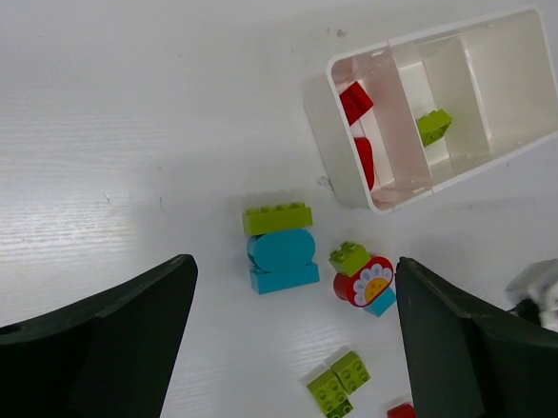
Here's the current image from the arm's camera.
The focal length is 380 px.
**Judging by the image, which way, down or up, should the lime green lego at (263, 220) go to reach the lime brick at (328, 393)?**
down

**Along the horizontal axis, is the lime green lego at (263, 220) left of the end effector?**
Yes

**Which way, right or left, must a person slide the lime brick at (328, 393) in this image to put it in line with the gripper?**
left

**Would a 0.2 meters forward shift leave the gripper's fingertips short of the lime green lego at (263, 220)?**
No

